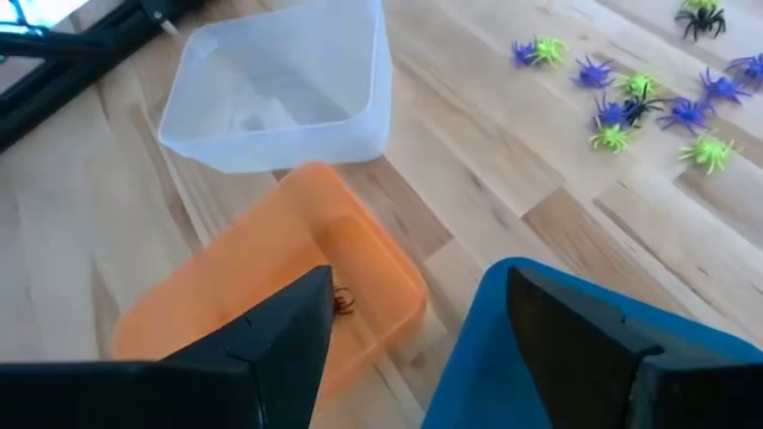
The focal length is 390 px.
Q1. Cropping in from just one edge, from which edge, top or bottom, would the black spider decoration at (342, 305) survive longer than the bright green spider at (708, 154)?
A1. top

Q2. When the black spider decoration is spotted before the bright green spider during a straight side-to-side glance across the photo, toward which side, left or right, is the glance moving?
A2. right

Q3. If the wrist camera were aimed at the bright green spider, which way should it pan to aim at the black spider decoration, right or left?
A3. left

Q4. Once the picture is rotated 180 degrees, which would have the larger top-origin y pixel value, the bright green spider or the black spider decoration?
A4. the bright green spider

